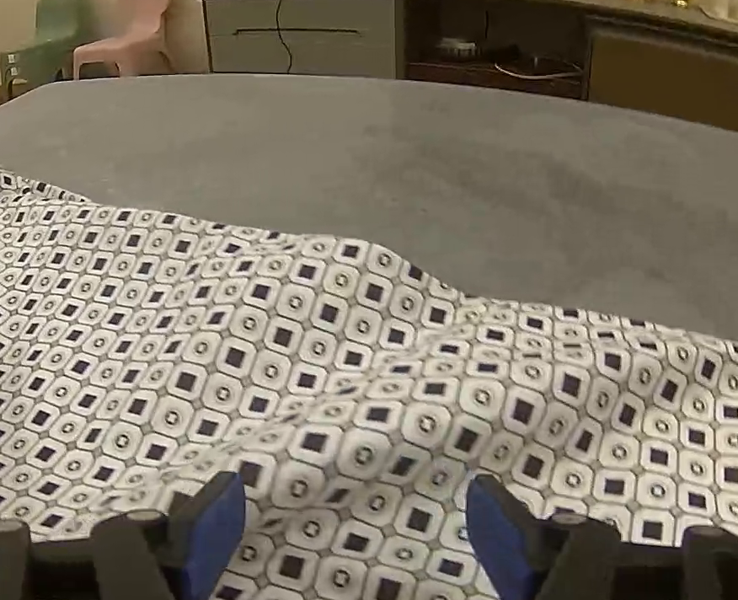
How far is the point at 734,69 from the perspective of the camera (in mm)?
1234

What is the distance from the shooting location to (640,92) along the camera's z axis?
1.362m

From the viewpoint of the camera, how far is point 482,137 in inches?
19.17

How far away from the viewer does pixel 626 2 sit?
140.5 cm

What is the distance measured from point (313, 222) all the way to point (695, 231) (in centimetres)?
24.5

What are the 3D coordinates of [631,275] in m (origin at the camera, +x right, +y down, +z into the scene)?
(0.144, -0.015, 0.326)

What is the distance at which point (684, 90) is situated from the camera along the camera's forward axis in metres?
1.316

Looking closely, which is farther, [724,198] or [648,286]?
[724,198]

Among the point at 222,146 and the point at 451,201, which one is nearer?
the point at 451,201

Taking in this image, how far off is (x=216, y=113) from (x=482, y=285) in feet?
1.162

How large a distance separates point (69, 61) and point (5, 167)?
1961 mm

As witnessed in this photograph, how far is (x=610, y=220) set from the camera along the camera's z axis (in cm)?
37.9

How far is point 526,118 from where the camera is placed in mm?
525

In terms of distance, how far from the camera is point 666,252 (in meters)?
0.347

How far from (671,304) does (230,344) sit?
0.729 ft

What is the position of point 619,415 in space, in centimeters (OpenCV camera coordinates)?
(9.3, 4.2, 21.9)

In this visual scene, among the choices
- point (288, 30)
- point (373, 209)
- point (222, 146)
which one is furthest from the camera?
point (288, 30)

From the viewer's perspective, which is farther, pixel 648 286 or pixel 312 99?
pixel 312 99

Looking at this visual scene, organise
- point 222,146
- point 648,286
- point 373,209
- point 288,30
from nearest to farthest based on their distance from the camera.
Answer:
point 648,286 → point 373,209 → point 222,146 → point 288,30

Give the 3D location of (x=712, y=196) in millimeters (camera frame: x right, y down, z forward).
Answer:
(251, -80, 409)

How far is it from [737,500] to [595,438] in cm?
6.0

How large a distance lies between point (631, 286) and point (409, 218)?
0.137 meters

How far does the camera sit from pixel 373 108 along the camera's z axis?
0.545m
